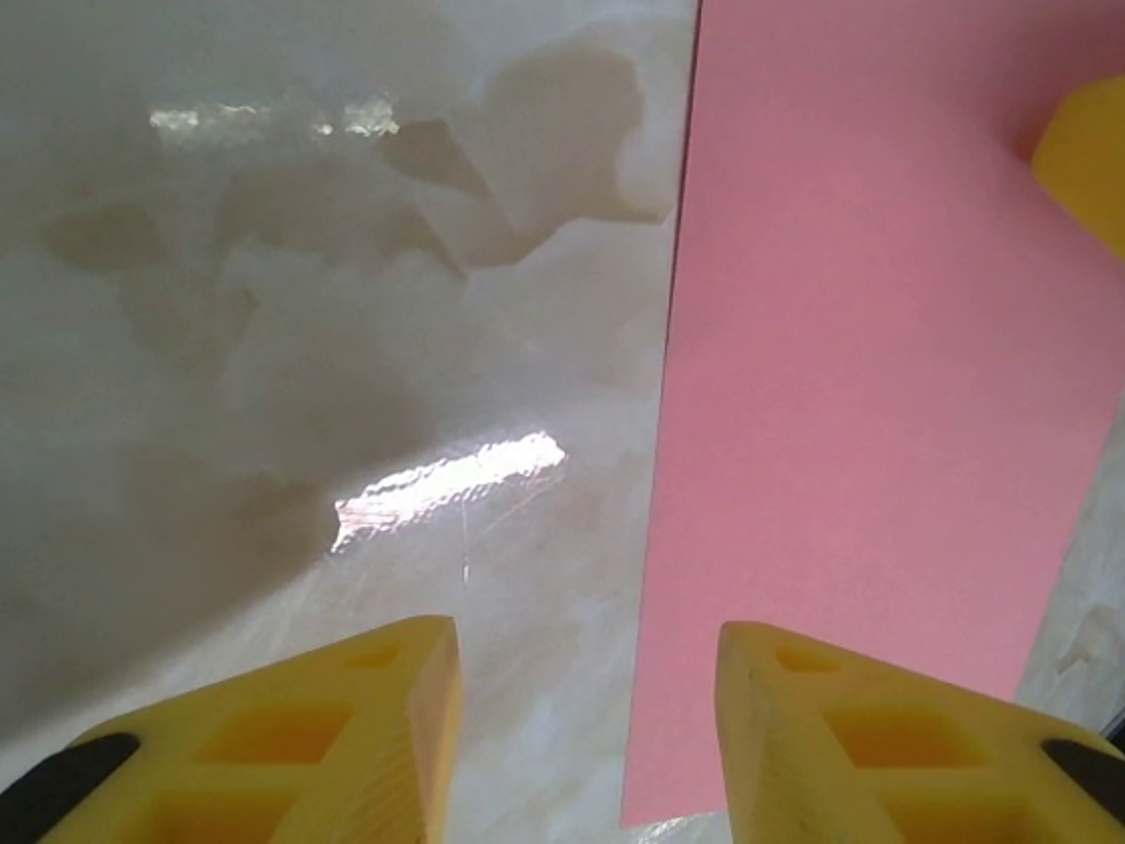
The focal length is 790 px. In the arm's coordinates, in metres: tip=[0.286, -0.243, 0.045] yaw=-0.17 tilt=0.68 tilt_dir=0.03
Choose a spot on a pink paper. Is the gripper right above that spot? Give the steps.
Pink paper: at (903, 340)
Spot straight below the gripper: (460, 546)
Gap right in the picture ≈ 0.106 m
Gap up in the picture ≈ 0.013 m
Picture right, in the arm's axes = (cos(yaw), sin(yaw)) = (cos(-0.17), sin(-0.17)) = (0.986, -0.169)
Picture up, in the arm's axes = (-sin(yaw), cos(yaw)) = (0.169, 0.986)
Move = gap right × picture right + gap up × picture up = 0.106 × (0.986, -0.169) + 0.013 × (0.169, 0.986) = (0.107, -0.005) m
New position = tip + move = (0.286, -0.243) + (0.107, -0.005) = (0.393, -0.248) m
Distance to move = √(0.107² + (-0.005)²) = 0.107 m
Lined up (within 0.02 m)? 0.107 ≥ 0.02, so no
